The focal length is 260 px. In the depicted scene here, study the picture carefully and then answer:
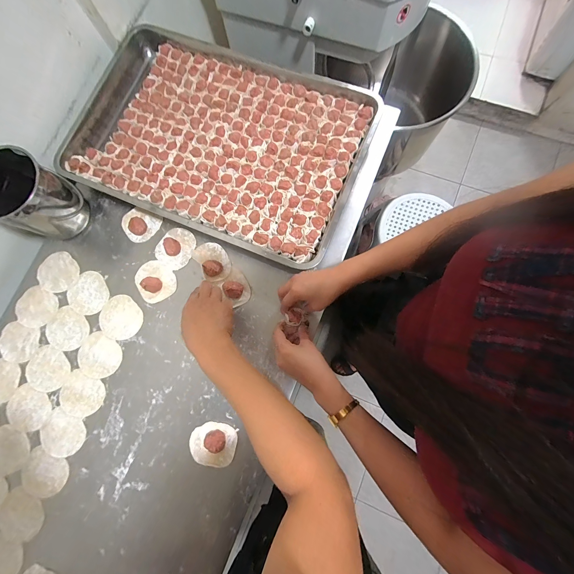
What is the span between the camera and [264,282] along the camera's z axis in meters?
0.525

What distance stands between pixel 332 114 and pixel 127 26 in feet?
1.594

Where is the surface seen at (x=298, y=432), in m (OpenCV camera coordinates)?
(0.013, 0.168, 0.306)

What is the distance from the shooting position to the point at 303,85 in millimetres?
546

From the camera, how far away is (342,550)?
0.785ft

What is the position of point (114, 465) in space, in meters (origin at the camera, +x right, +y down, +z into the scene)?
(-0.310, 0.321, 0.475)

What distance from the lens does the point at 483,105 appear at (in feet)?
4.366

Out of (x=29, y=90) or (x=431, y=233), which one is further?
(x=29, y=90)

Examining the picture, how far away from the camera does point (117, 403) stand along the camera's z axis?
0.495 m

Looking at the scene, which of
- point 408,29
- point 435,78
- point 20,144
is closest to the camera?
point 20,144

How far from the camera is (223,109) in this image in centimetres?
56.0

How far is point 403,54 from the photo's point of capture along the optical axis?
1123mm

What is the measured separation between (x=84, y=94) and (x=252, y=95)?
362 mm

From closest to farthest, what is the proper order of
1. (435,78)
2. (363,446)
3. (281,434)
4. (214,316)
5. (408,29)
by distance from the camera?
1. (281,434)
2. (363,446)
3. (214,316)
4. (408,29)
5. (435,78)

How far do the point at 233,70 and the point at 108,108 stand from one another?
1.001ft

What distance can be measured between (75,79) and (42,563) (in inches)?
35.70

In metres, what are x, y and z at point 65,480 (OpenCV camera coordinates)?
(-0.396, 0.345, 0.472)

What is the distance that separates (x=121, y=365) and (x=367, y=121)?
2.235ft

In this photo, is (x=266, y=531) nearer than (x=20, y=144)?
Yes

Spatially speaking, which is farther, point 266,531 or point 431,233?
point 266,531

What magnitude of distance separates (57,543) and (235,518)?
309mm

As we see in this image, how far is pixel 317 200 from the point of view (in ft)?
1.691

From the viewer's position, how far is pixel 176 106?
0.567 m
